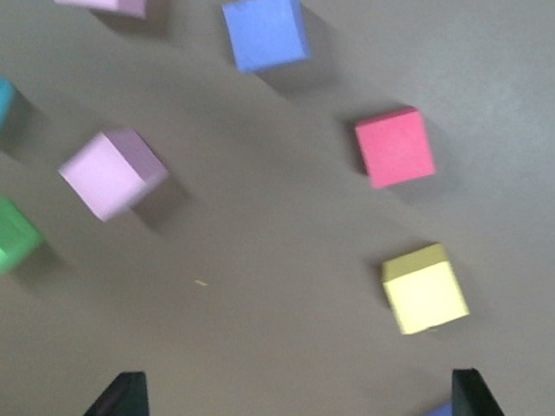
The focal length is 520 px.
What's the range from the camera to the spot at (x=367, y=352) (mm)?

573 millimetres.

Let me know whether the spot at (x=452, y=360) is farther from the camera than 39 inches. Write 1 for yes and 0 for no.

0

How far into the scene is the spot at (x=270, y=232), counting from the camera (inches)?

22.2 inches.

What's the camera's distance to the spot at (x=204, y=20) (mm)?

526 millimetres.

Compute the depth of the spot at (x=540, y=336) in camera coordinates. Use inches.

20.9 inches.

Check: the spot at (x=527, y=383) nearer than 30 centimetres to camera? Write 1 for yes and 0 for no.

0

